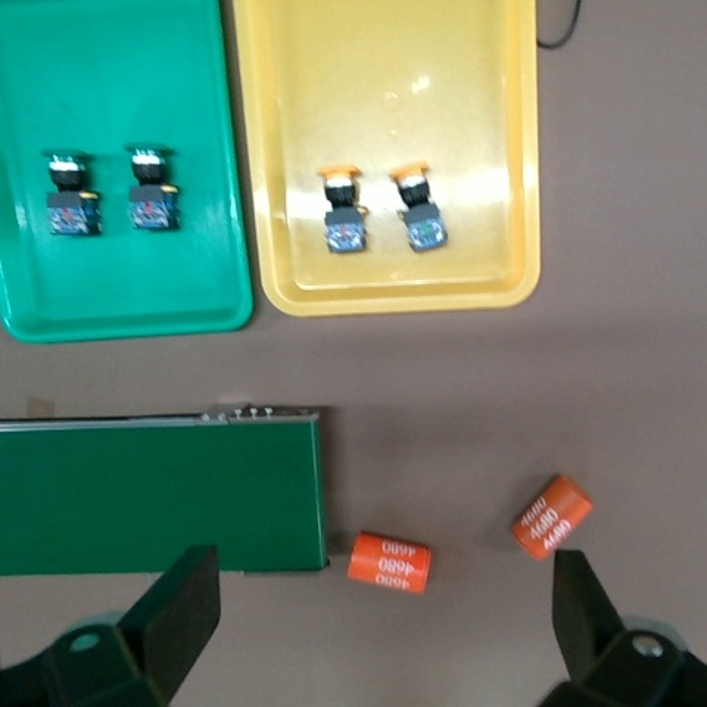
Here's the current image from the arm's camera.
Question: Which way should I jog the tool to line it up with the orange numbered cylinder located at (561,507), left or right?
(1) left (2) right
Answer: (2) right

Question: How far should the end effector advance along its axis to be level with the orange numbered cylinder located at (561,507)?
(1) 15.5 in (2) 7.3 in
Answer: (1) 15.5 in

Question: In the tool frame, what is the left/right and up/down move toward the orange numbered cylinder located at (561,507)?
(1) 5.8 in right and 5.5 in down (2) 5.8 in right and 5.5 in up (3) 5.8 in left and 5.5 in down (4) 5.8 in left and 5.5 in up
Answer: (1) 5.8 in right and 5.5 in down

